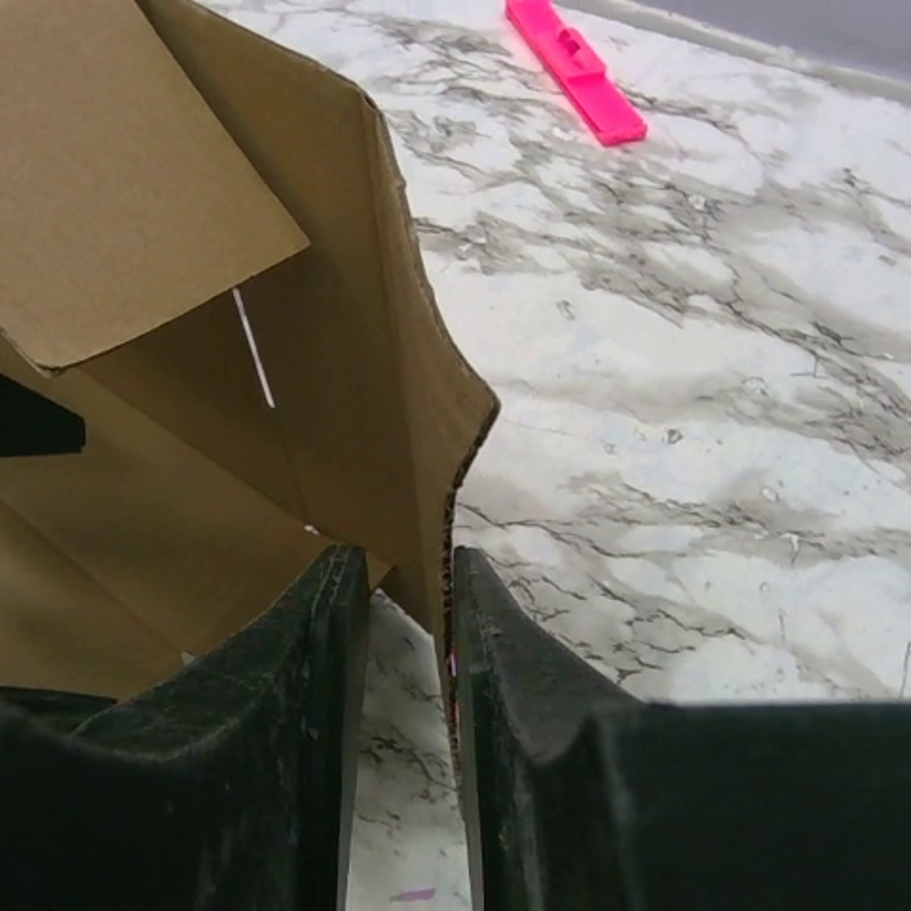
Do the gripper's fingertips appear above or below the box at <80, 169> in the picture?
below
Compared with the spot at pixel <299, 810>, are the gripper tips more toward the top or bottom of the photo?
top
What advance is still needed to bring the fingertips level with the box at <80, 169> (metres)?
0.043 m
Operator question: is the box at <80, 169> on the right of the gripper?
no
